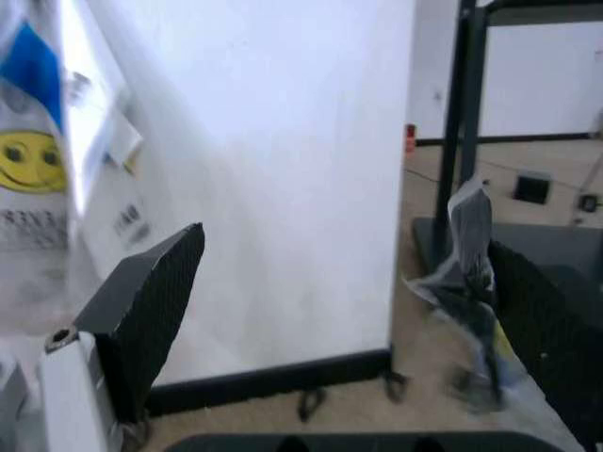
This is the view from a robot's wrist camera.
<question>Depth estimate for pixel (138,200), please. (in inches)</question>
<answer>The depth is 18.3 inches.</answer>
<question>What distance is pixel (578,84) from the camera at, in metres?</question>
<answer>Looks like 2.702 metres.</answer>
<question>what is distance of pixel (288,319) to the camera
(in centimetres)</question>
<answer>Roughly 57.6 centimetres.</answer>
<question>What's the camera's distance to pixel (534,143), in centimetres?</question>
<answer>Estimated at 270.1 centimetres.</answer>
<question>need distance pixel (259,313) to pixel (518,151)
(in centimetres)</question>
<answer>I get 277.6 centimetres.</answer>
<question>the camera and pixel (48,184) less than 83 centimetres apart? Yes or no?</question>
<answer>Yes.</answer>
